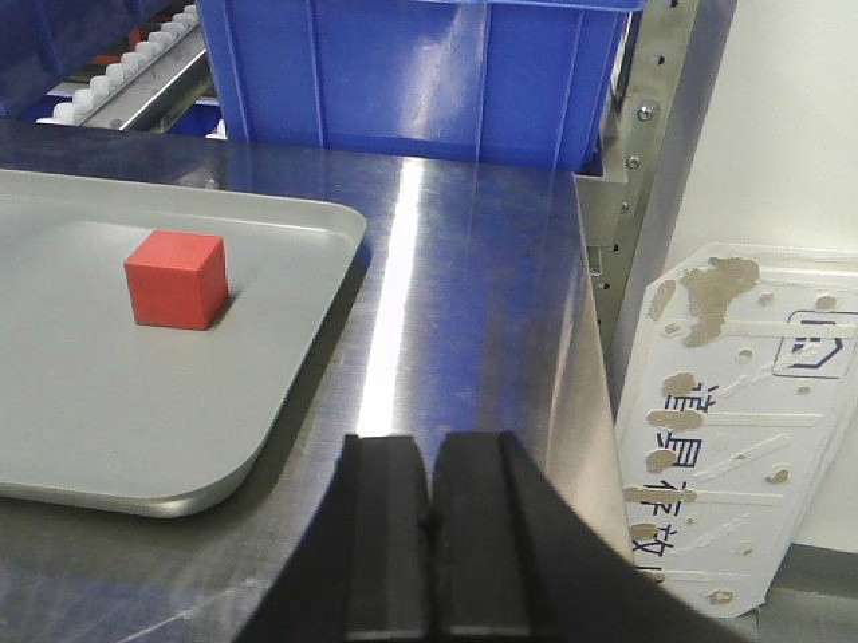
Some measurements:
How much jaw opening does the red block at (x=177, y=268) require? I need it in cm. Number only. 5
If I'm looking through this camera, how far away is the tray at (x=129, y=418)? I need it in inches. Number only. 11
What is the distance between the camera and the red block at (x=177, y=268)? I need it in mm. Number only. 315
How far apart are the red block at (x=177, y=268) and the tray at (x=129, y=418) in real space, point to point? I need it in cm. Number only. 7
